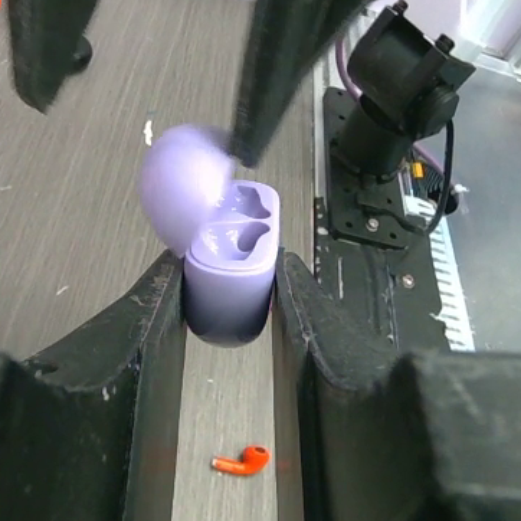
camera to the lilac charging case @ x=229, y=262 distance pls
Use inches. Just the number.
Answer:
4.7
Length of the lilac charging case @ x=229, y=262 (inches)? Just the number.
Answer:
1.6
In the real world, how wide is the lilac charging case @ x=229, y=262 (inches)? Just the number.
Answer:
0.7
